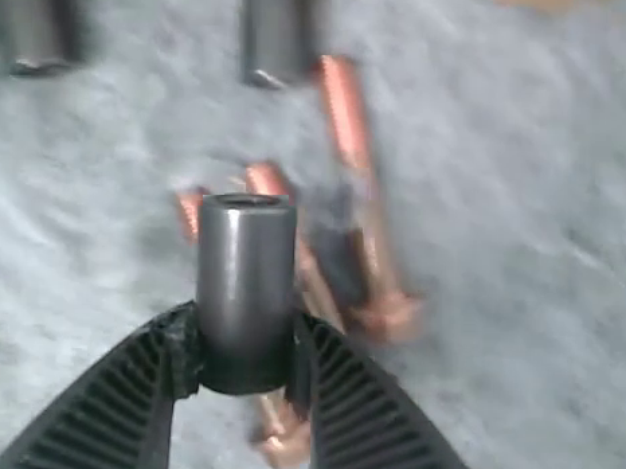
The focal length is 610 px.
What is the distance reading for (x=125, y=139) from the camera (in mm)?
163

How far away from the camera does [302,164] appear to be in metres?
0.167

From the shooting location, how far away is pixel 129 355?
0.356ft

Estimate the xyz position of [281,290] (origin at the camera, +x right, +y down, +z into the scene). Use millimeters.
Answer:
(-6, 11, 120)

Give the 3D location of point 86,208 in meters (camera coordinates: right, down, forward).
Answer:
(-0.062, -0.007, 0.163)

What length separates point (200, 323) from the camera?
12.1 cm

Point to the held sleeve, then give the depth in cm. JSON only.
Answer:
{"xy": [245, 274], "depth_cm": 11.6}

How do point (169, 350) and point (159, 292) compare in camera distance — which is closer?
point (169, 350)

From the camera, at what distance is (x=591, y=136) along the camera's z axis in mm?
175

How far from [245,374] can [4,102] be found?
4.04 inches

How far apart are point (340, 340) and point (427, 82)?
0.279ft

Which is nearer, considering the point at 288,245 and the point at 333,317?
the point at 288,245

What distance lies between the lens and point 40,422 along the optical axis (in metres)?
0.090

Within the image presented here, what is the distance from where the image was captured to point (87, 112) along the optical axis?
0.162 meters

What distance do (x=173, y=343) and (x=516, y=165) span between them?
4.27 inches

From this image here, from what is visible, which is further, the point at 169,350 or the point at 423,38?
the point at 423,38

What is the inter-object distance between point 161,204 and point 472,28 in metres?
0.098

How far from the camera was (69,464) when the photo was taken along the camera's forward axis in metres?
0.084
